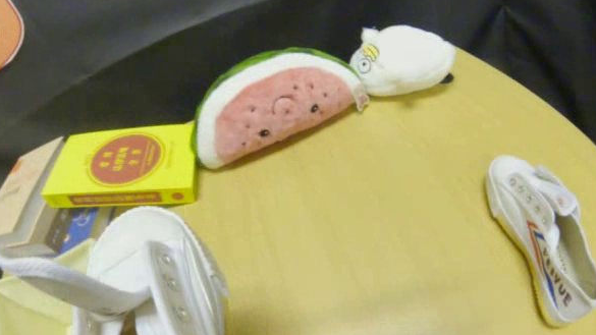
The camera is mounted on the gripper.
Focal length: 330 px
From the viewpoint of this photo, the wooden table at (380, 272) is 13.9 inches away.
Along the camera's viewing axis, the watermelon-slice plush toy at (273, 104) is 19.3 inches out.
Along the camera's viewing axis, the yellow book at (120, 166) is 19.3 inches out.
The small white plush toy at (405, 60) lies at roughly 20.1 inches from the camera.
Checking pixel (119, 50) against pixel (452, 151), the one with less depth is pixel (452, 151).
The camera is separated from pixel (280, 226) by 17.2 inches.
